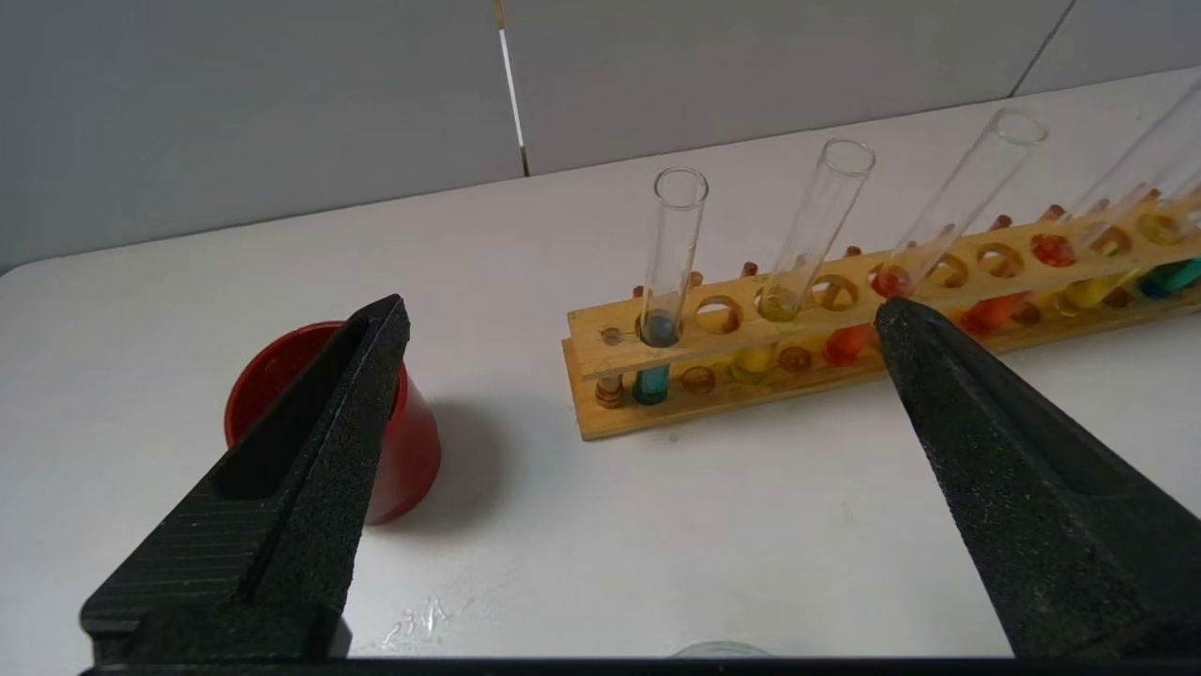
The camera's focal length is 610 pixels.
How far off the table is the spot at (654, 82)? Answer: 7.1 cm
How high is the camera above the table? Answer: 33.6 cm
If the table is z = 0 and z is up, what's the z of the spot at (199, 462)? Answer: 0.0 cm
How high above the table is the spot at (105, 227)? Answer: 2.1 cm
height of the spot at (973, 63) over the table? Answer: 4.2 cm
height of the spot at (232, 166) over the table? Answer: 5.8 cm
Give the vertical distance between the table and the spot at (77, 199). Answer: 5.1 cm
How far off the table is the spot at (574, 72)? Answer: 8.9 cm
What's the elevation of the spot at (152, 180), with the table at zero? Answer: 5.6 cm
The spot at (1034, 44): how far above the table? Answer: 5.1 cm
